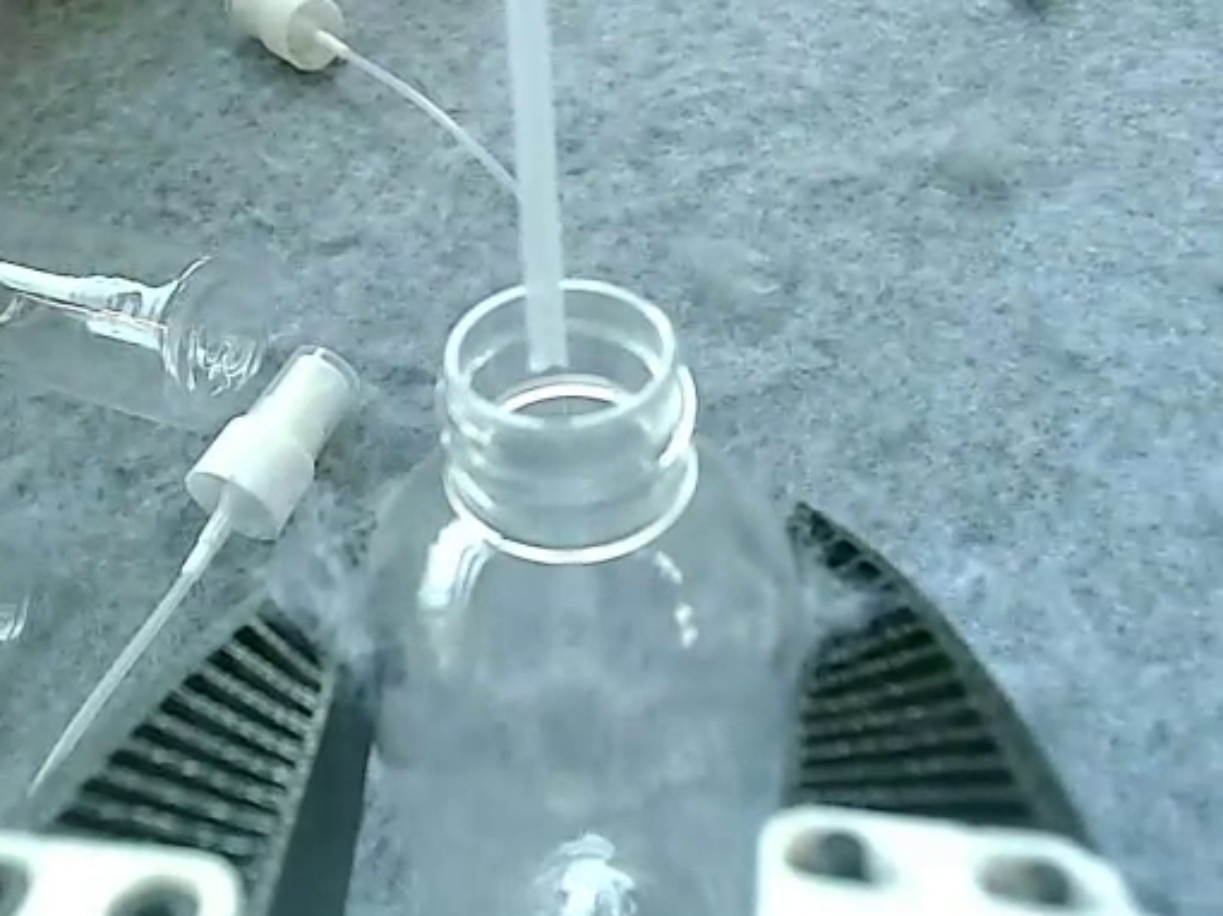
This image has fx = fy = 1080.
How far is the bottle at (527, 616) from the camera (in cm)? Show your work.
Real span ≈ 4.2 cm
Edges: (375, 616), (804, 616)
Span in pixels = 804 − 375 = 429 px
Distance from the camera = focal length × real span ÷ span in pixels = 1080 × 4.2 ÷ 429 = 10.6 cm
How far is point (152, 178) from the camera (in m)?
0.315
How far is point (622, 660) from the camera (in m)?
0.101
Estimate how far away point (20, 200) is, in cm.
31.7
